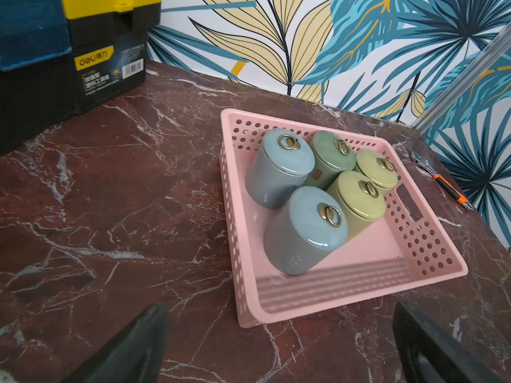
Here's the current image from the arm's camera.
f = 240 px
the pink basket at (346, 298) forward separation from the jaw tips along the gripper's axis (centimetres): 9.9
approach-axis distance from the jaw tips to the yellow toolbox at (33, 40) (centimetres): 18.3
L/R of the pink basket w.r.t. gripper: right
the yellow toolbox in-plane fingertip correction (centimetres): 22.5 to the left; 9.5 up
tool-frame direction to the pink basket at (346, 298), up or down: down
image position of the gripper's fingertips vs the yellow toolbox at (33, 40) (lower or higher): lower
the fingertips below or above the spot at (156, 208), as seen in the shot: below
